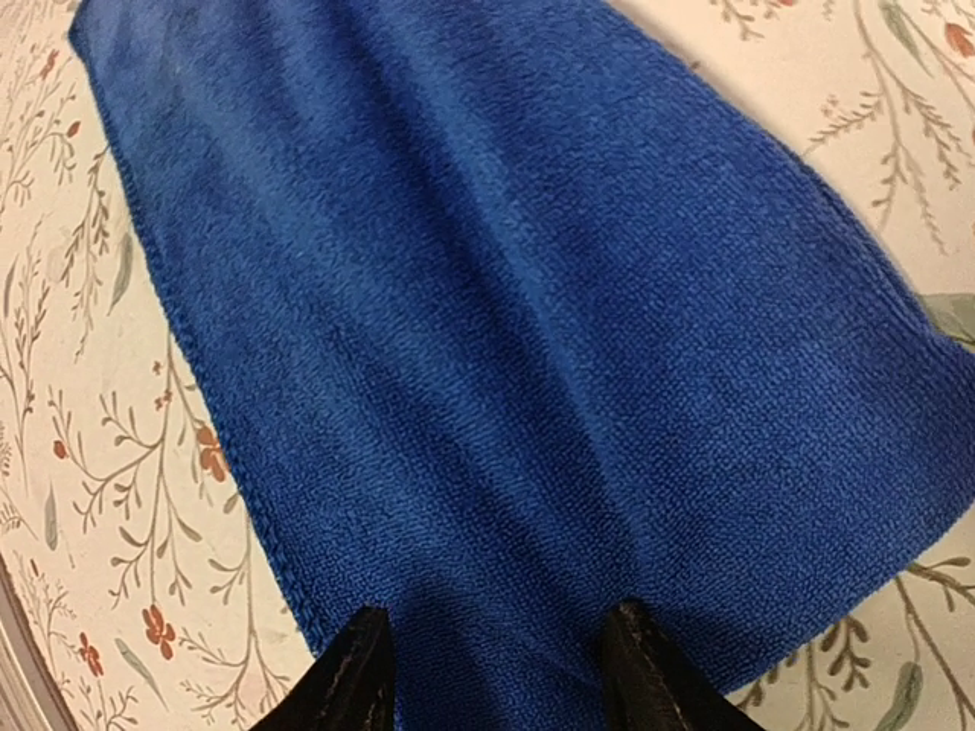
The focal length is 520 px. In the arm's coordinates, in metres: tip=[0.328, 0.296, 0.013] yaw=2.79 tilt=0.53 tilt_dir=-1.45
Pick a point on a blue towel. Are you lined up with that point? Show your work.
Blue towel: at (546, 349)
Where the gripper would land: (497, 627)
Gap right in the image ≈ 0.010 m
Gap up in the image ≈ 0.055 m
Image right, in the arm's axes = (cos(yaw), sin(yaw)) = (cos(2.79), sin(2.79)) = (-0.939, 0.344)
Image up, in the arm's axes = (-sin(yaw), cos(yaw)) = (-0.344, -0.939)
Move = gap right × image right + gap up × image up = 0.010 × (-0.939, 0.344) + 0.055 × (-0.344, -0.939) = (-0.028, -0.048) m
Target = tip + move = (0.328, 0.296) + (-0.028, -0.048) = (0.300, 0.248) m
Distance to move = √((-0.028)² + (-0.048)²) = 0.056 m
Lined up (within 0.02 m)? 0.056 ≥ 0.02, so no
